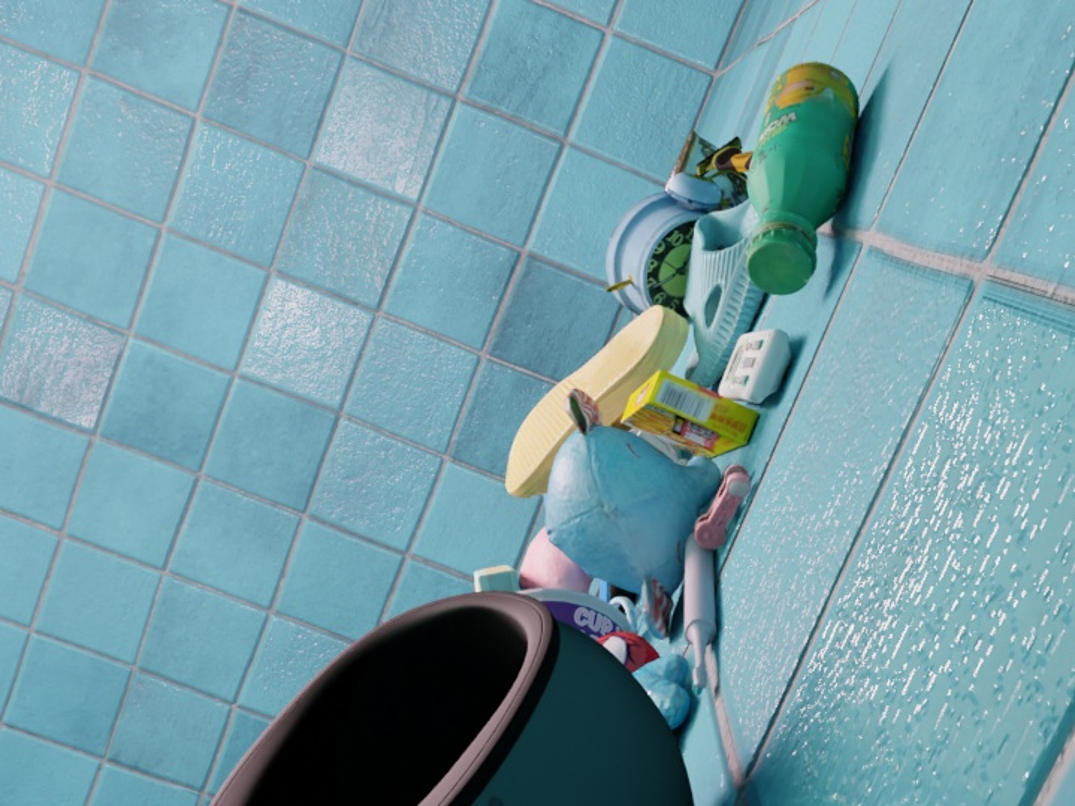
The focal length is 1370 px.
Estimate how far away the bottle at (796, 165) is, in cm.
93.5
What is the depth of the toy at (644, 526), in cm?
98.2
